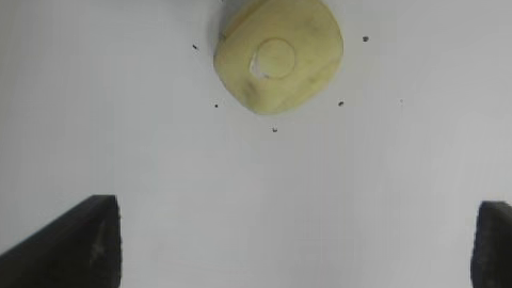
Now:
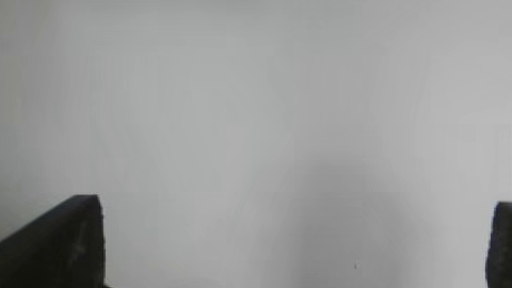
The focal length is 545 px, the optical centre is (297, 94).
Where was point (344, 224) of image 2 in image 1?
out of view
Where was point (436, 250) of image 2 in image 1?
out of view
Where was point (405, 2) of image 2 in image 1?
[390, 205]
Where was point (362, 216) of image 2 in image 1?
out of view
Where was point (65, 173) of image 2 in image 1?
out of view
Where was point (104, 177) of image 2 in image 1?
out of view
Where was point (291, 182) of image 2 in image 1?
out of view
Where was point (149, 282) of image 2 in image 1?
out of view
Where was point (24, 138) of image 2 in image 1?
out of view
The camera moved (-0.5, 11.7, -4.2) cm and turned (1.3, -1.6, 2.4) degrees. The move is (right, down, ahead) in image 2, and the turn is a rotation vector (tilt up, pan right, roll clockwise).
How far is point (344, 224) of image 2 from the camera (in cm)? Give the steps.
In image 1: out of view, so can't triangulate
Estimated depth ~ 34.8 cm
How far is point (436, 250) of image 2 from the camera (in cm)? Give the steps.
In image 1: out of view, so can't triangulate
Estimated depth ~ 34.6 cm
